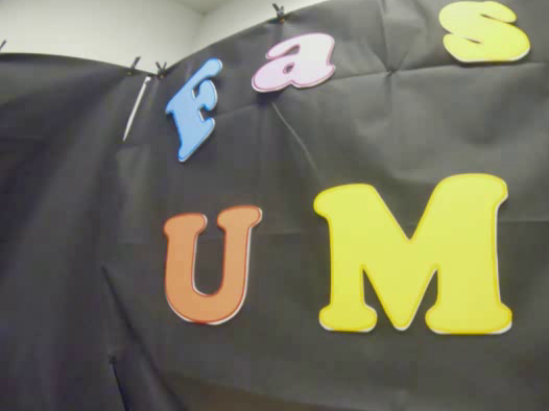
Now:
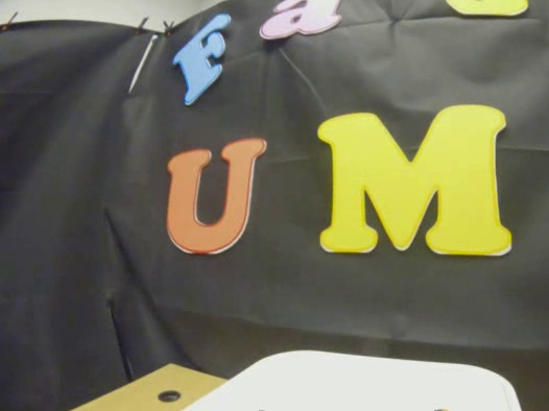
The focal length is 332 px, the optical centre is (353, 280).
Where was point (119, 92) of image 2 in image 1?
[113, 140]
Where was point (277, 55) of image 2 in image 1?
[270, 111]
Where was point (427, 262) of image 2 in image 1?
[427, 340]
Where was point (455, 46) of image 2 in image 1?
[454, 101]
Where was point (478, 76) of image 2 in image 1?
[478, 137]
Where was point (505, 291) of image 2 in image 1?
[506, 366]
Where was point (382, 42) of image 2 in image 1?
[378, 98]
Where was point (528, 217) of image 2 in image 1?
[529, 293]
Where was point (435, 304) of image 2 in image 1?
[436, 380]
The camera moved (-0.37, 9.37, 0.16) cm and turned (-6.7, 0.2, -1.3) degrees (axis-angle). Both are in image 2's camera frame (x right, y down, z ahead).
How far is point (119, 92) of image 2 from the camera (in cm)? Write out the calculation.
In image 1: (113, 140)
Lens distortion: too large to triangulate
Estimated depth: about 78.7 cm
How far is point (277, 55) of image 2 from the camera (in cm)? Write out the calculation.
In image 1: (270, 111)
Lens distortion: too large to triangulate
Estimated depth: about 62.5 cm
